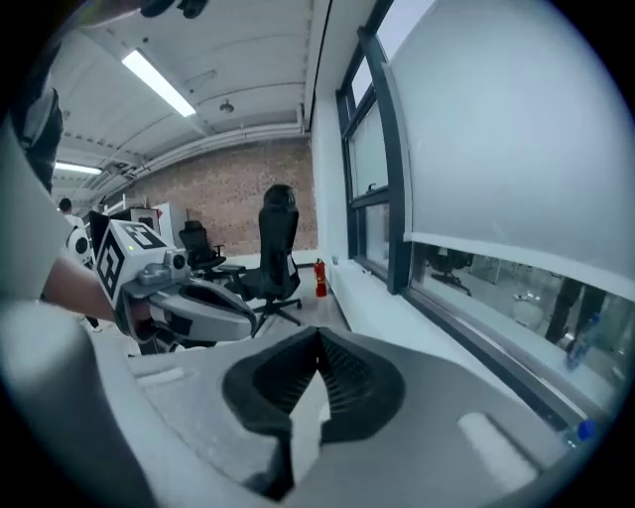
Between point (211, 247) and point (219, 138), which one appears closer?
point (219, 138)

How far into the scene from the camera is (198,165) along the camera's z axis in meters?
2.264

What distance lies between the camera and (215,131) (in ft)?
6.895

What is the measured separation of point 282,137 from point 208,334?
3257mm

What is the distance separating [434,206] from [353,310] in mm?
815

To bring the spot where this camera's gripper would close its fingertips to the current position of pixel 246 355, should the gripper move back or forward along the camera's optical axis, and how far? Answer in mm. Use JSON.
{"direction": "back", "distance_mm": 48}

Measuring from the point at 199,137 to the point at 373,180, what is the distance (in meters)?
3.387

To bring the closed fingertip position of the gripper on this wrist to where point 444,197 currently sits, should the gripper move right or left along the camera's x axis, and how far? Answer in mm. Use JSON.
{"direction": "right", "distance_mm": 614}

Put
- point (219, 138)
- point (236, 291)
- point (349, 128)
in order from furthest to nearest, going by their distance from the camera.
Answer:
point (219, 138), point (349, 128), point (236, 291)

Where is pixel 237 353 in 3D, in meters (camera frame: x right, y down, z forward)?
(-0.039, 0.048, 0.058)

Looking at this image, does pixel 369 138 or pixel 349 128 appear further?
pixel 349 128

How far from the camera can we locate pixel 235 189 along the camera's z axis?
99.04 inches

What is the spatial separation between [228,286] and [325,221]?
4.156 feet

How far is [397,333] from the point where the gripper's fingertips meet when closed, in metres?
0.697

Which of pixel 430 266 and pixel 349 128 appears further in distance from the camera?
pixel 349 128

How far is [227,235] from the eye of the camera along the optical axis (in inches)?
105.54

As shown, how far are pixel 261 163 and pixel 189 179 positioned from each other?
1.580 m

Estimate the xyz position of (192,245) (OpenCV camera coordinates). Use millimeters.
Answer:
(-2102, -135, 2069)

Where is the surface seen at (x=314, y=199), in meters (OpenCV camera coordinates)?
(-0.094, -1.036, 2.790)

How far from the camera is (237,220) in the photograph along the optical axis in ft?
8.706

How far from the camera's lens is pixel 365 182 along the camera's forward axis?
4.517 ft

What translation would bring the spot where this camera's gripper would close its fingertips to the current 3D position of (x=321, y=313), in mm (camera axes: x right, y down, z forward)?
(38, 559, 1372)

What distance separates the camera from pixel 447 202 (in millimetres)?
559

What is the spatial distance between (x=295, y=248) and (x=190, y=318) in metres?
2.871

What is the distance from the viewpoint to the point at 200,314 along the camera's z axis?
107 mm

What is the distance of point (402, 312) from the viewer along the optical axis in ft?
2.461

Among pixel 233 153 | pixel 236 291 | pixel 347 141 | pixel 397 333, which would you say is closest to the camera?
pixel 397 333
